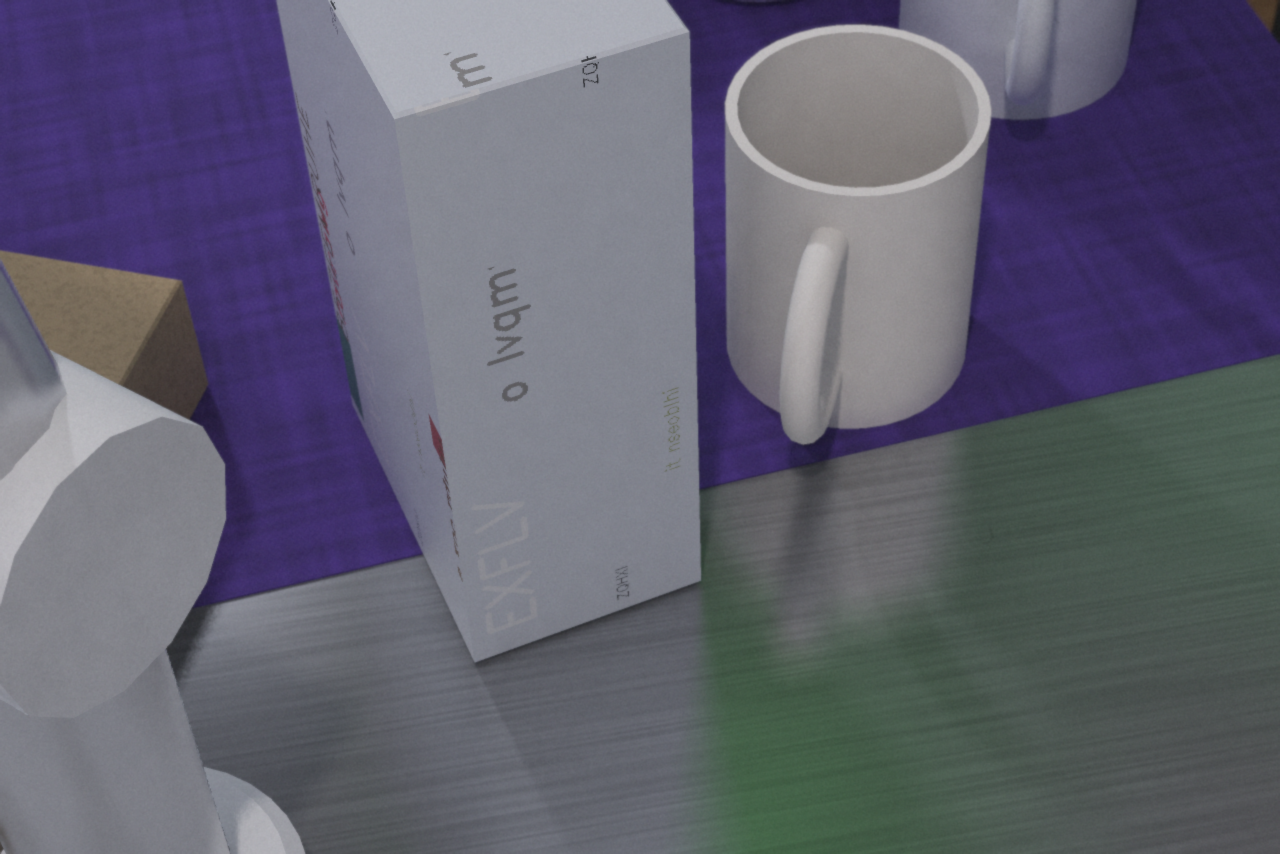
Can you estimate how far the mug near (849, 236) is from the box near (515, 289) (m)? Round it.
Answer:
0.11
Distance from the point at (423, 355) to the point at (593, 500) (m)? Round it.
Answer:
0.07
How long would a straight line from the point at (744, 382) to the point at (625, 390) be (m)? Round it.
Answer:
0.11
The box near (515, 289) — depth (m)? Round it.
Answer:
0.47
